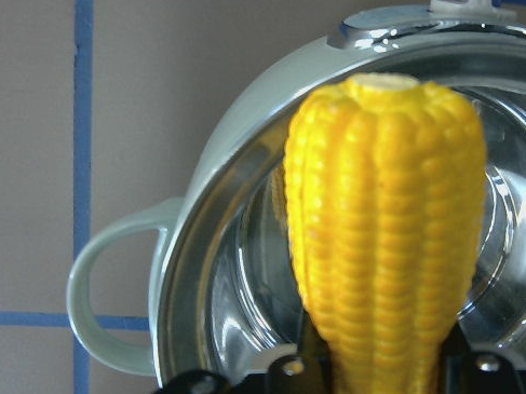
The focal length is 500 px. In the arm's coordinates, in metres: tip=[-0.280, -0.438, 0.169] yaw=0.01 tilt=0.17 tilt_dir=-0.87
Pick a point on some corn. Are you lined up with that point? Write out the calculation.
Corn: pixel (387, 148)
Spot straight below the gripper: (374, 323)
Offset right in the image ≈ -0.005 m (measured parallel to the ground, though from here the point appears right of the landing spot)
Offset up in the image ≈ 0.068 m
Image right, in the arm's axes = (cos(yaw), sin(yaw)) = (cos(0.01), sin(0.01)) = (1.000, 0.010)
Image up, in the arm's axes = (-sin(yaw), cos(yaw)) = (-0.010, 1.000)
Move = offset right * image right + offset up * image up = -0.005 * (1.000, 0.010) + 0.068 * (-0.010, 1.000) = (-0.006, 0.068) m
Goal = tip + move = (-0.280, -0.438) + (-0.006, 0.068) = (-0.286, -0.370) m
Length of the move = sqrt((-0.006)^2 + 0.068^2) = 0.068 m
Lined up (within 0.02 m)? 0.068 >= 0.02, so no
